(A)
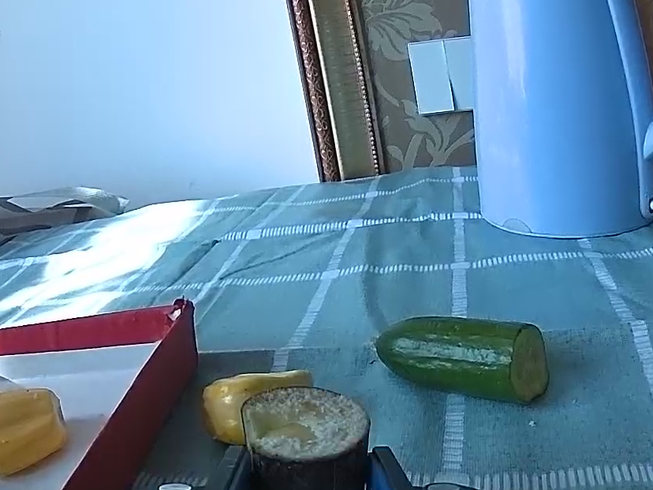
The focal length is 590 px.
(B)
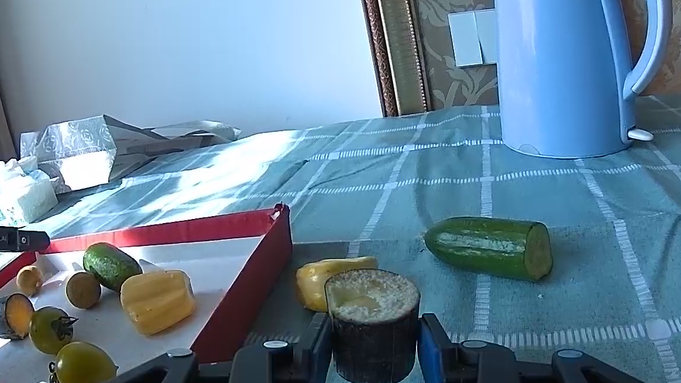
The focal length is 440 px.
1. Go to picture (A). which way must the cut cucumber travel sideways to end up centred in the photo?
Left
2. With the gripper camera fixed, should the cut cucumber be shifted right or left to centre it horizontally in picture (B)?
Left
